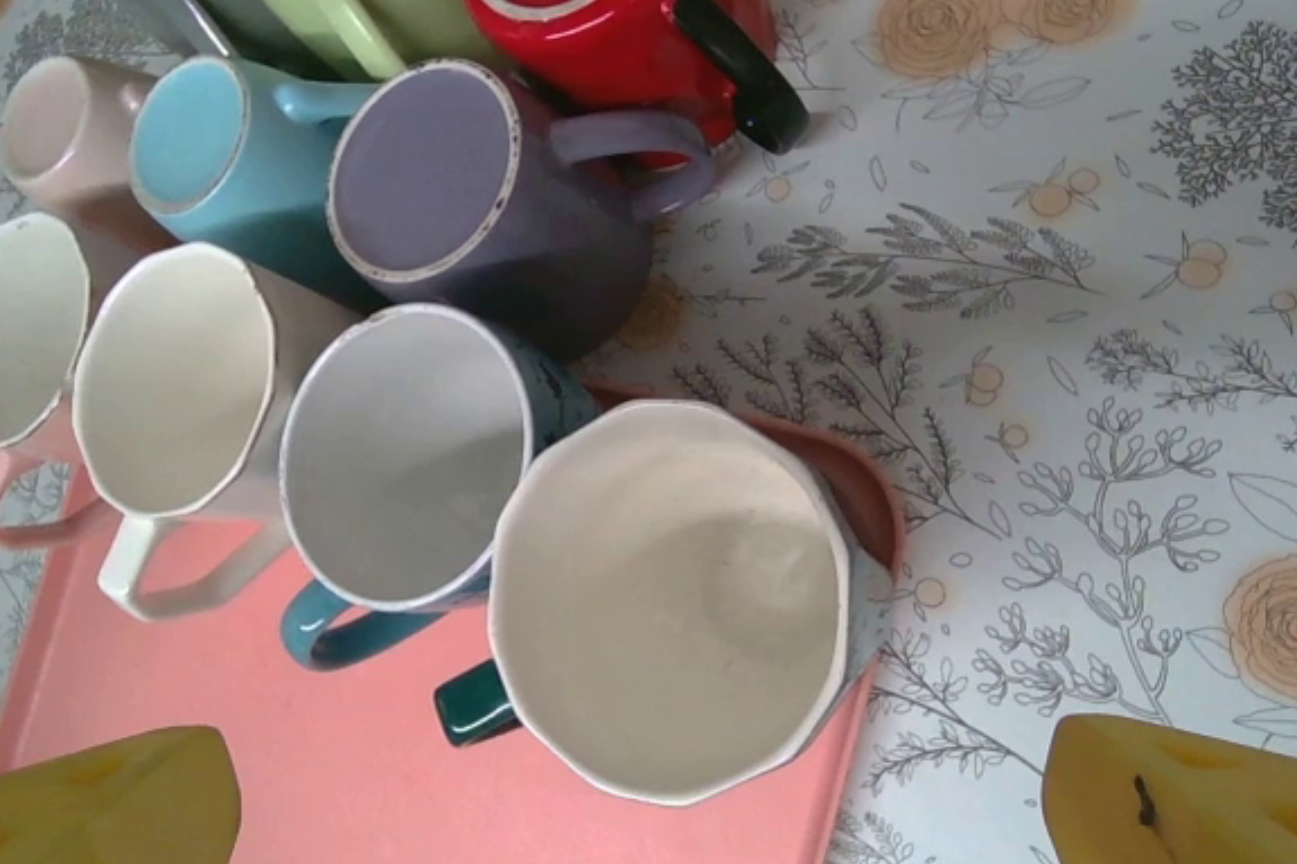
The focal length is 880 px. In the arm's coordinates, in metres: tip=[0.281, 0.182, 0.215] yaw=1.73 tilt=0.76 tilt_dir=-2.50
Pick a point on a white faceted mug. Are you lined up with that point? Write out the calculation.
White faceted mug: pixel (668, 598)
Where the gripper would land if lowered vertically: (816, 699)
Gap right in the image ≈ -0.052 m
Gap up in the image ≈ 0.023 m
Image right, in the arm's axes = (cos(yaw), sin(yaw)) = (cos(1.73), sin(1.73)) = (-0.159, 0.987)
Image up, in the arm's axes = (-sin(yaw), cos(yaw)) = (-0.987, -0.159)
Move = gap right · image right + gap up · image up = -0.052 · (-0.159, 0.987) + 0.023 · (-0.987, -0.159) = (-0.014, -0.055) m
New position = tip + move = (0.281, 0.182) + (-0.014, -0.055) = (0.267, 0.127) m
Distance to move = √((-0.014)² + (-0.055)²) = 0.057 m
Lined up (within 0.02 m)? 0.057 ≥ 0.02, so no
